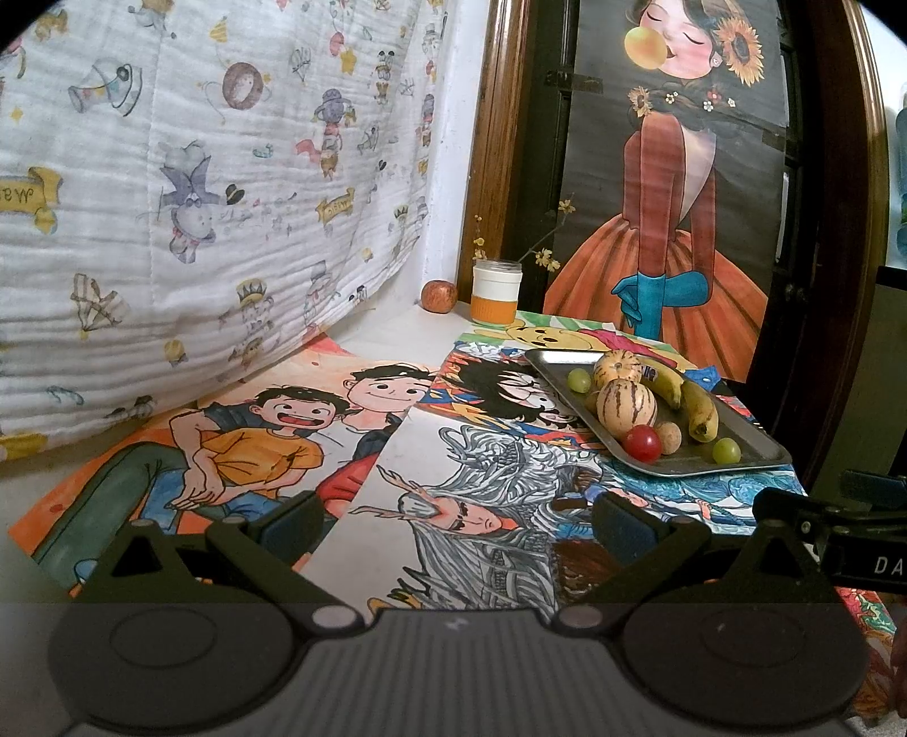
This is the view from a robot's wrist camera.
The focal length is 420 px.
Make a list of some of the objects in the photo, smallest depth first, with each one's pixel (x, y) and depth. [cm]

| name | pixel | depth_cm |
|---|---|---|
| colorful cartoon poster | [451, 513] | 21.8 |
| red tomato | [642, 443] | 28.7 |
| green grape | [726, 451] | 29.5 |
| colorful cartoon poster | [318, 419] | 30.3 |
| striped small pumpkin | [623, 405] | 31.1 |
| gray metal tray | [759, 450] | 32.8 |
| yellow banana | [701, 410] | 34.6 |
| colorful cartoon poster | [490, 386] | 41.5 |
| green grape | [579, 380] | 43.2 |
| yellow banana | [657, 377] | 44.4 |
| orange and white jar | [496, 286] | 66.9 |
| colorful cartoon poster | [528, 330] | 70.4 |
| red apple | [440, 296] | 72.2 |
| colorful cartoon poster | [673, 173] | 81.2 |

